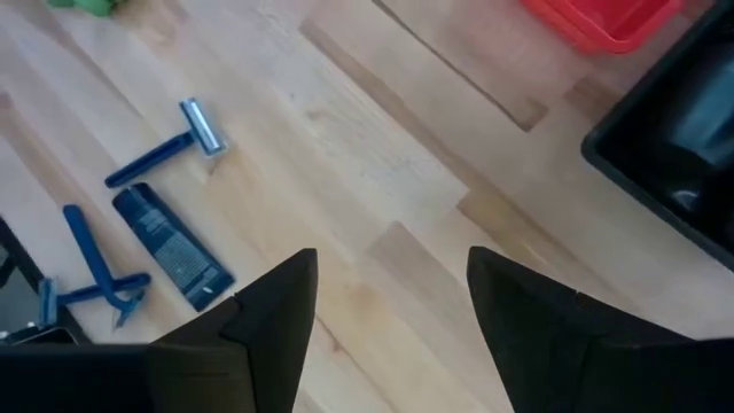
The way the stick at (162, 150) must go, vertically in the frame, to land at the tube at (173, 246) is down.
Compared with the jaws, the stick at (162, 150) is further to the left in the image.
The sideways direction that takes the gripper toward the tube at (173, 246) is left.
